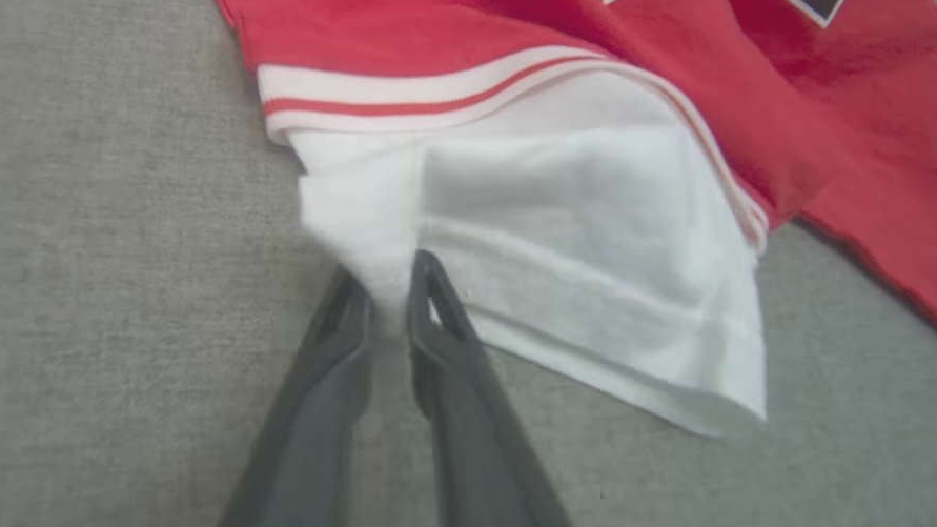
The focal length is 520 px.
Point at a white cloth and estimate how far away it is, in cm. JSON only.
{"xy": [564, 200], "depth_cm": 10.4}
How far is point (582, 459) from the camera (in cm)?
10.9
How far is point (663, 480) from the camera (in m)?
0.112
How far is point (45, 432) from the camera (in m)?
0.084
